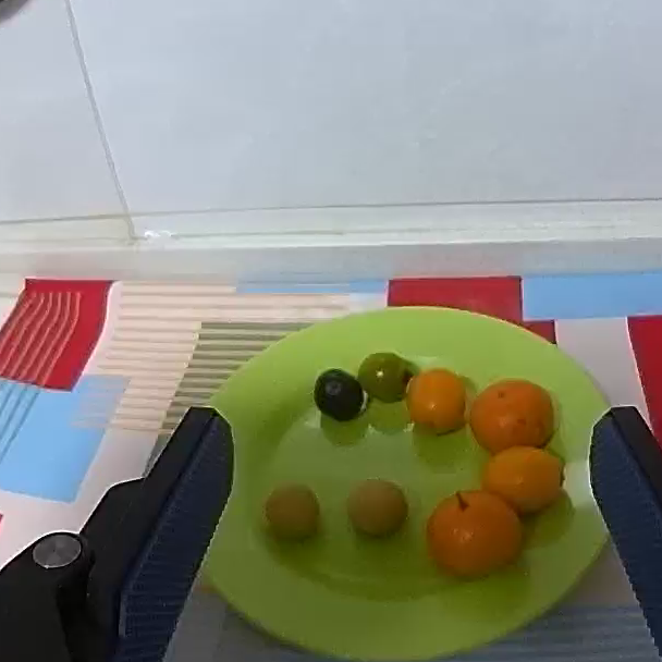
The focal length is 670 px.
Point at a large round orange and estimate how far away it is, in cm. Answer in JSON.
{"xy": [513, 413], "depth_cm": 30.8}
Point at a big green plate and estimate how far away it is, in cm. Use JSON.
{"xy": [344, 595], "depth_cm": 26.1}
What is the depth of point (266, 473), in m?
0.323
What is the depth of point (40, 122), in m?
0.410
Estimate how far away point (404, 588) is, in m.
0.264
